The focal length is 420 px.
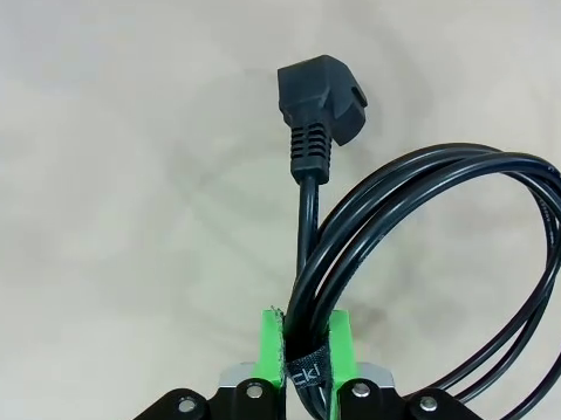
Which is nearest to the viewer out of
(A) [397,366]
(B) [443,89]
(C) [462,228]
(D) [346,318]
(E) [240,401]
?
(E) [240,401]

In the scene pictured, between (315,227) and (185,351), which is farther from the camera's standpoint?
(185,351)

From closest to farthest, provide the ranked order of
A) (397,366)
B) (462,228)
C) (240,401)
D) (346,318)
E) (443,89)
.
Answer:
(240,401) → (346,318) → (443,89) → (462,228) → (397,366)

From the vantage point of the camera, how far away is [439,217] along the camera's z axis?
0.790ft

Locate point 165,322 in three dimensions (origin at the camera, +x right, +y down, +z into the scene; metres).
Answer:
(-0.073, 0.070, 0.256)

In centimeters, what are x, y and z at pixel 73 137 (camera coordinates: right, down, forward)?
(-11.9, -4.3, 22.3)

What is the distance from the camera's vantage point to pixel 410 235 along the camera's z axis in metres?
0.243

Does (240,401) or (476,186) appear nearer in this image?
(240,401)

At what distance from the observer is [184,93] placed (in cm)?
21.9

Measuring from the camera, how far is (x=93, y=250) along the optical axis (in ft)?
0.795

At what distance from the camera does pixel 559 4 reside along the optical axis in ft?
0.671

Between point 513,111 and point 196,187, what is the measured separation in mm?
191

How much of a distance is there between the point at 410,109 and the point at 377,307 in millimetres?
121

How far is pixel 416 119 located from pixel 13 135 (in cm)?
23.6

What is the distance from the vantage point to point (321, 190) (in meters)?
0.235

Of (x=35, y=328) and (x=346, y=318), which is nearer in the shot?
(x=346, y=318)

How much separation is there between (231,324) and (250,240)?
0.057m

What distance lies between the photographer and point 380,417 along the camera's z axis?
0.090 metres

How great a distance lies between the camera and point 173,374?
268 mm

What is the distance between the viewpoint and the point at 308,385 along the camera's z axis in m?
0.141

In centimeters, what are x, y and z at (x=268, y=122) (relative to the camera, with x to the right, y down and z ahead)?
(-0.6, -4.7, 22.5)

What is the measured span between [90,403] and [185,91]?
0.765 feet

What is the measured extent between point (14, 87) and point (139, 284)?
14.5 cm
